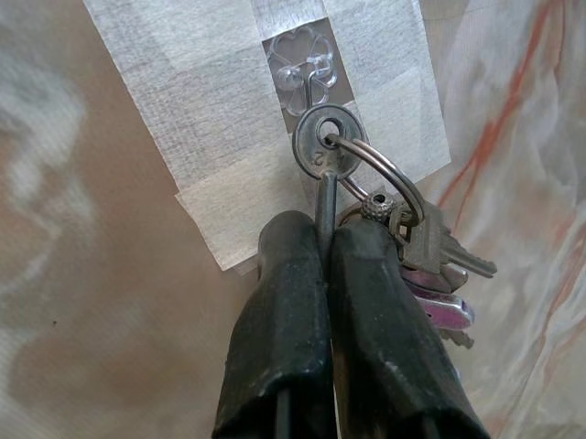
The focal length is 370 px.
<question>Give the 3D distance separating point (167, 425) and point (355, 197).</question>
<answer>about 4.1 inches</answer>
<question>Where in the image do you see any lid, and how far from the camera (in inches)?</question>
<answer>not found</answer>
